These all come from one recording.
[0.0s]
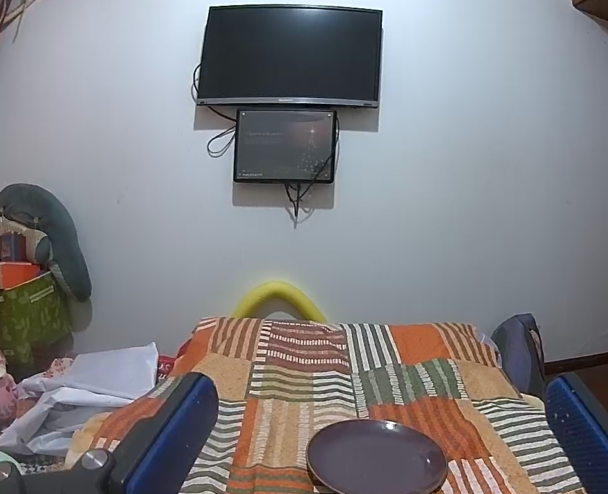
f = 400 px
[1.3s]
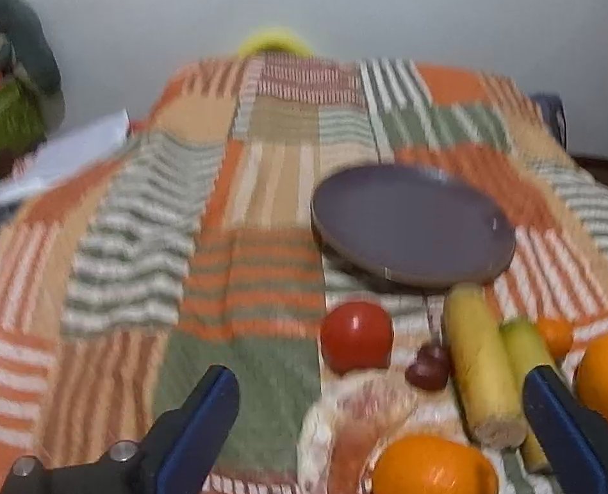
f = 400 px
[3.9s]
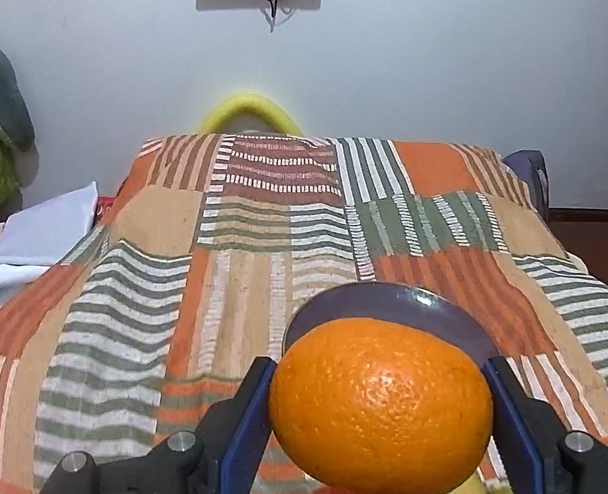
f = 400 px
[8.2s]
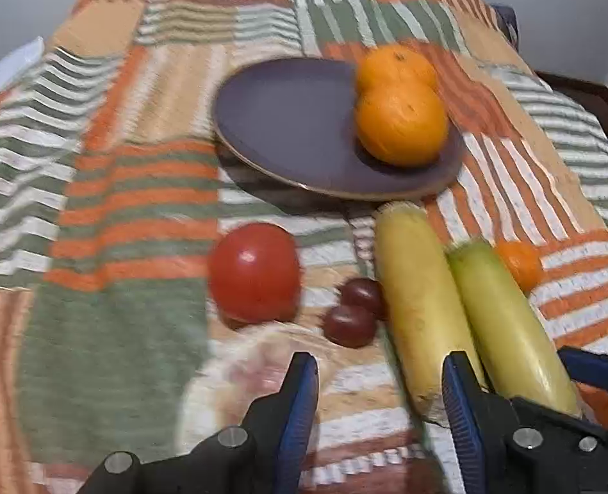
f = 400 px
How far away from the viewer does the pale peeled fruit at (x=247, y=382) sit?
0.16m
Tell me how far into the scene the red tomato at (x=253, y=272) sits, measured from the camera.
0.17m
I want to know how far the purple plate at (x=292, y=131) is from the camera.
0.28m
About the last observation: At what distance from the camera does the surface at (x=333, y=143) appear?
0.27m
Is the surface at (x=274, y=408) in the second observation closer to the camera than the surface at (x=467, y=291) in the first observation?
yes
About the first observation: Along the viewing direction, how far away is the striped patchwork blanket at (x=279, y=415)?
0.62m
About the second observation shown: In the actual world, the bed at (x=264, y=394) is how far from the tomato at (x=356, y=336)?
0.07m
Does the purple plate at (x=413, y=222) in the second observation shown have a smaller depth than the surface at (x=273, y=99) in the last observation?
no
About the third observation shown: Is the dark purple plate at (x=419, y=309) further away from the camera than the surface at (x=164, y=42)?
no
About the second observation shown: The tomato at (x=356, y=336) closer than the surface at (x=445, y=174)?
yes
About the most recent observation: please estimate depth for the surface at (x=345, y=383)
0.17m
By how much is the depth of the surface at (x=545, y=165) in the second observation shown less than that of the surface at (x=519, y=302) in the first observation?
1.18m
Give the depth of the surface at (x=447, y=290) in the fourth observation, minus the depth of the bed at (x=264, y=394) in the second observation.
-0.06m
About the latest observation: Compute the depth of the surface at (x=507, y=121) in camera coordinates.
0.33m
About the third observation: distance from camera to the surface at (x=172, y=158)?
0.59m
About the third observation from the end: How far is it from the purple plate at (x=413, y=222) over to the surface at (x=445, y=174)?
0.09m
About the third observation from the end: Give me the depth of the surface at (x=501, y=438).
0.19m
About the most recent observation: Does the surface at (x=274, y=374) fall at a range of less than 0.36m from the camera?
yes
